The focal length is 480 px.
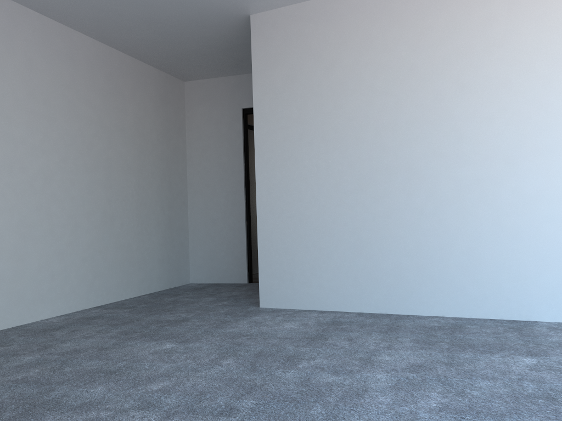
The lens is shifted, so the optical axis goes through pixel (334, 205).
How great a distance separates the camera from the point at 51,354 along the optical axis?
109 inches

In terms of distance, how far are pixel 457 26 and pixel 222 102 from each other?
331 cm

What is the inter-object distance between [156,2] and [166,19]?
0.33m

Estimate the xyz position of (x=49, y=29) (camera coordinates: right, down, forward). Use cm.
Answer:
(-239, -148, 405)

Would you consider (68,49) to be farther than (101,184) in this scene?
No

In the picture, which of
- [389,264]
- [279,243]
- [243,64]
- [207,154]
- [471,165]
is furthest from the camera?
[207,154]

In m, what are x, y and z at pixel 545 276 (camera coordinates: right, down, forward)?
(1.39, 0.46, 3.16)

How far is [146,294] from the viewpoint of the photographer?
5085mm

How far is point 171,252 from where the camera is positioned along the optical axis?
5581mm

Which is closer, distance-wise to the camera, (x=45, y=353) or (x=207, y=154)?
(x=45, y=353)

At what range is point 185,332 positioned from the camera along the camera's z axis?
3224 mm

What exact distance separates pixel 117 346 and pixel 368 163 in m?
2.11

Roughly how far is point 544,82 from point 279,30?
213 centimetres

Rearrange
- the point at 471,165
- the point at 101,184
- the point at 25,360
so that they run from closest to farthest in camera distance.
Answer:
the point at 25,360 < the point at 471,165 < the point at 101,184

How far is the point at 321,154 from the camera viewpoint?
3.85 m

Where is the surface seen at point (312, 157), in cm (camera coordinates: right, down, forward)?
(-17, -39, 388)

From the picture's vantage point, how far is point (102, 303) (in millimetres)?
4499

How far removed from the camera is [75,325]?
3.58m

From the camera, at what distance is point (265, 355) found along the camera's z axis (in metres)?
2.60

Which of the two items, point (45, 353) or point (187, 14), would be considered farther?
point (187, 14)

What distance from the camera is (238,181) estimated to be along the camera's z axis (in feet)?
19.0

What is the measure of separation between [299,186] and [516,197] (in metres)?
1.65

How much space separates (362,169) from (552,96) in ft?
4.58
